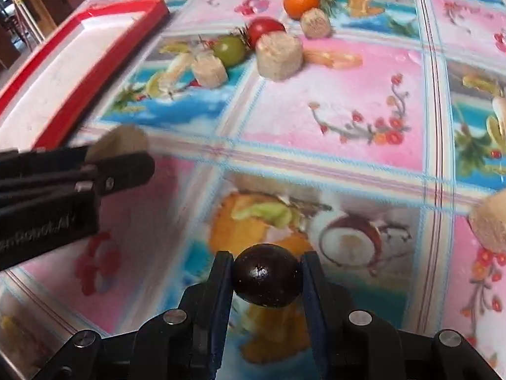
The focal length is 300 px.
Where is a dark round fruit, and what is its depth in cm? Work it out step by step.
Position in the image: (266, 273)
Edge pixels: (266, 243), (266, 306)
Apparent span = 306 - 243 = 63 px
Real span ≈ 2.4 cm
Depth = focal length × real span / apparent span = 300 × 2.4 / 63 = 11.4 cm
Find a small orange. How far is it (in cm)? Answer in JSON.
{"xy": [299, 0], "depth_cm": 24.3}
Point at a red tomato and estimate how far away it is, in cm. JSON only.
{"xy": [258, 26], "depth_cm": 22.3}
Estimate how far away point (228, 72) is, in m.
0.240
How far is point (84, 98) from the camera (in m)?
0.240
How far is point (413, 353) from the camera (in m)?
0.063
